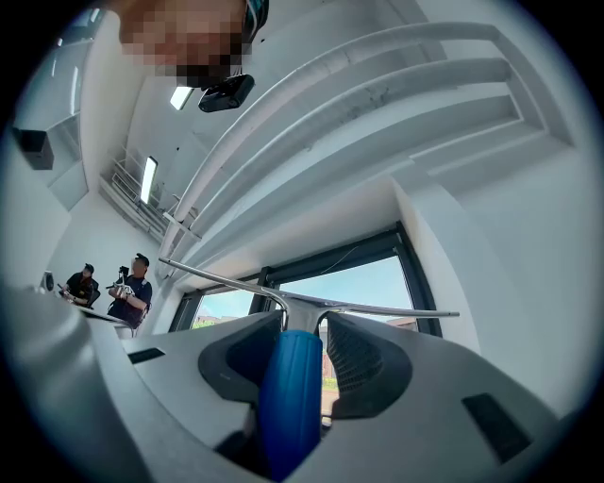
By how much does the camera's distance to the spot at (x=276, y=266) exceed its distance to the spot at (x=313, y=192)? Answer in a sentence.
The spot at (x=276, y=266) is 38.1 cm farther back.
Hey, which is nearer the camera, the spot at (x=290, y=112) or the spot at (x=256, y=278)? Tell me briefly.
The spot at (x=290, y=112), it seems.
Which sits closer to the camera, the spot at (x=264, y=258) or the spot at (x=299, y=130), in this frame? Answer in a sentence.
It looks like the spot at (x=299, y=130) is nearer.
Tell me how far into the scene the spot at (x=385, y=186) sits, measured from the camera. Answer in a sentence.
I'd say 46.2 cm.
